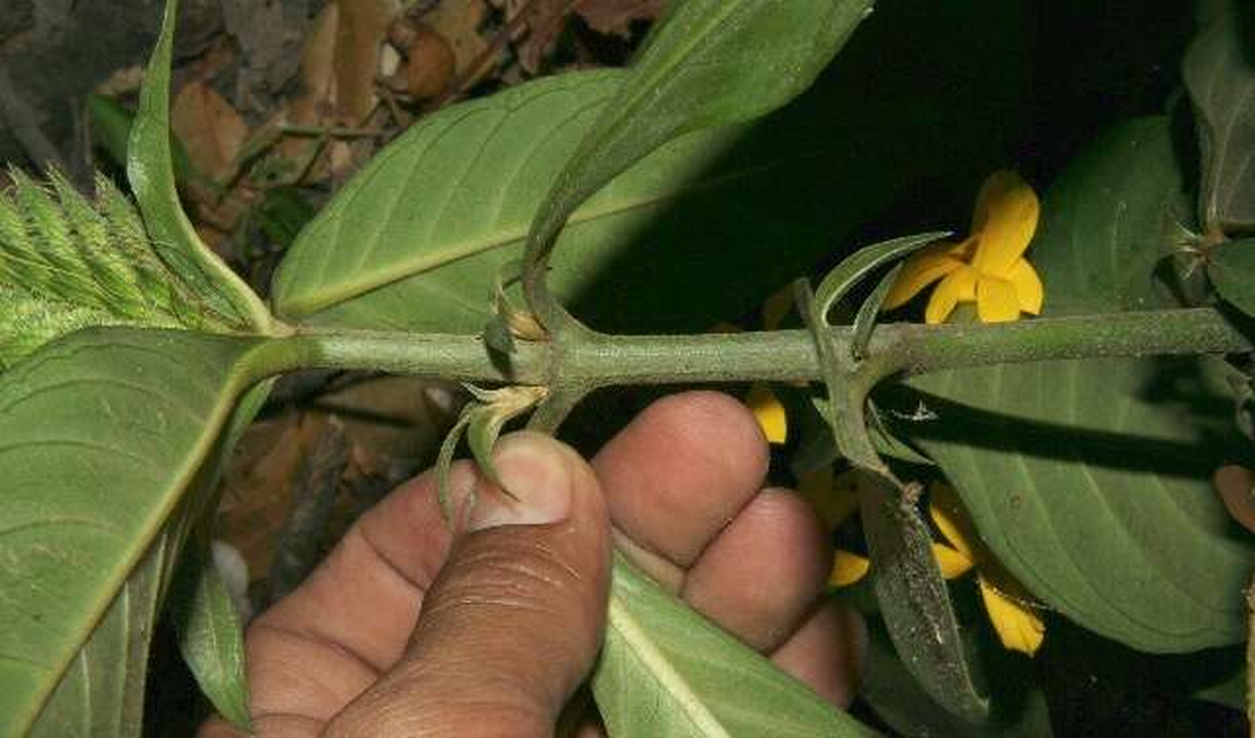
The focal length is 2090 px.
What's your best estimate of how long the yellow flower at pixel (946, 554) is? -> Best guess, 4.7 centimetres.
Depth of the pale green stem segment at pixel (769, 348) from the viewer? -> The pale green stem segment at pixel (769, 348) sits about 29.2 centimetres away.
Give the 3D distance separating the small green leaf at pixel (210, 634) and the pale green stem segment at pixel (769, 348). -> It comes to 8.6 centimetres.
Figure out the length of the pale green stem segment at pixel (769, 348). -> Looks like 13.3 centimetres.
